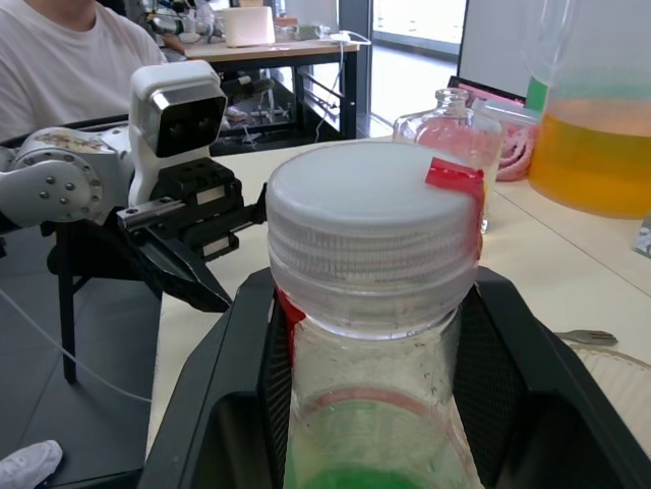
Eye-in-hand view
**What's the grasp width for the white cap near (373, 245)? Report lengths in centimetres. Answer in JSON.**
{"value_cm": 3.5}

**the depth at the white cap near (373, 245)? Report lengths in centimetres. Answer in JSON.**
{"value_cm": 5.8}

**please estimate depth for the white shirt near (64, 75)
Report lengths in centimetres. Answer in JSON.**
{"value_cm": 83.5}

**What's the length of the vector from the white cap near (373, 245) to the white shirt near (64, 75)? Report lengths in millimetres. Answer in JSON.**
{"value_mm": 1020}

